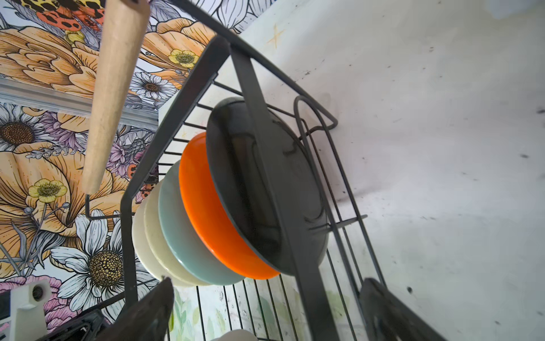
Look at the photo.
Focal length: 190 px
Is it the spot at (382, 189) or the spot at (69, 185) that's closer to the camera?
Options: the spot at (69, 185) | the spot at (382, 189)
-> the spot at (382, 189)
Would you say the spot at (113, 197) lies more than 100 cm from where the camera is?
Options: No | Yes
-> No
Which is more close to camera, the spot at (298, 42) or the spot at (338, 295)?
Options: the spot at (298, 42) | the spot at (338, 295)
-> the spot at (338, 295)
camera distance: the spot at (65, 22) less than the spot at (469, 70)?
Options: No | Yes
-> No
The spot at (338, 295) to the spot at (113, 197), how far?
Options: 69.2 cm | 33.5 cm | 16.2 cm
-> 69.2 cm
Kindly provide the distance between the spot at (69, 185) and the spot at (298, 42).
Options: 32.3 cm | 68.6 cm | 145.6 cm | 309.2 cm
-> 68.6 cm
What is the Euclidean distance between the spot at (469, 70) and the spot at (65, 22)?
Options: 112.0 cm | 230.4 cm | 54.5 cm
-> 54.5 cm
